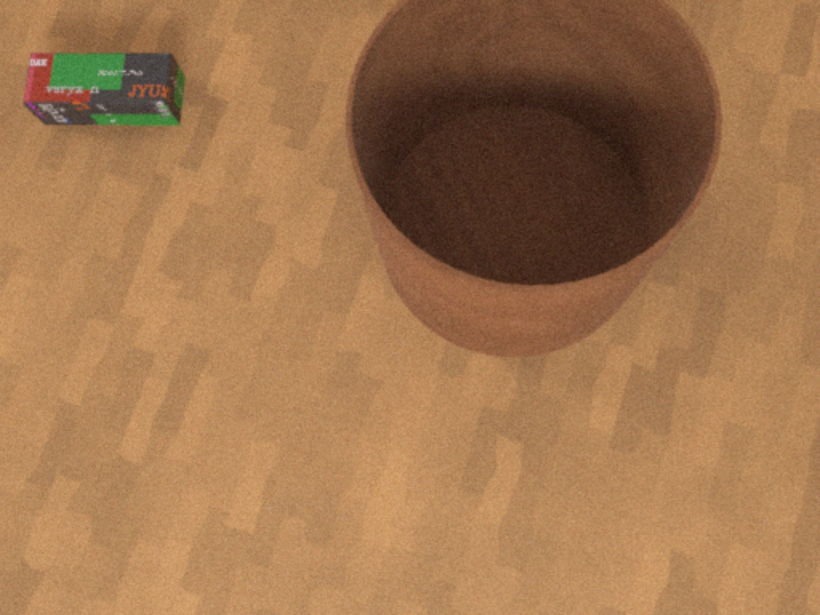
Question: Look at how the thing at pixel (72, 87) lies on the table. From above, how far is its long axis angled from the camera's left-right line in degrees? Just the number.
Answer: 2

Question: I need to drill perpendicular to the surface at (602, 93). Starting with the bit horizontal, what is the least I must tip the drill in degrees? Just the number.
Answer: 1

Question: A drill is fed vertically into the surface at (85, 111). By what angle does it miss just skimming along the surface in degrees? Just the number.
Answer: 1

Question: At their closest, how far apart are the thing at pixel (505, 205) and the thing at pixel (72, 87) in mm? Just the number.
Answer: 109

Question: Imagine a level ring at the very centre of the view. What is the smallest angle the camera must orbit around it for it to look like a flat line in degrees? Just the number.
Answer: 75

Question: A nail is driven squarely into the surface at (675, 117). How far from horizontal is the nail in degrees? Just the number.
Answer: 1

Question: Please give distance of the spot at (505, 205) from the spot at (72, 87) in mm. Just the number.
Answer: 213

